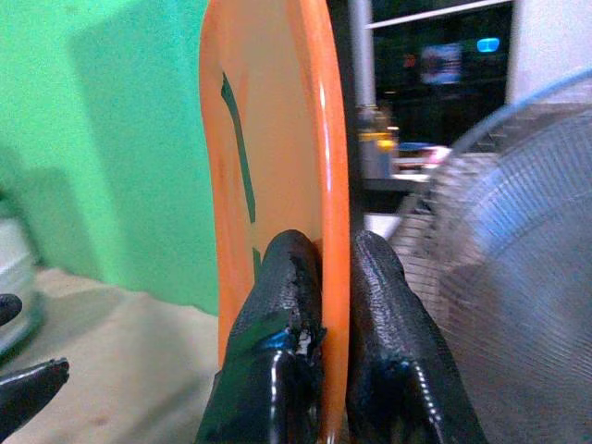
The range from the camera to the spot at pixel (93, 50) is 41.2cm.
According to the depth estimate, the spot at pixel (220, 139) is 21.2cm from the camera.
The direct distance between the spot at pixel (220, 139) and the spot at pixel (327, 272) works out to 16.3cm.
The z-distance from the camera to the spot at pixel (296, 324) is 6.0cm.
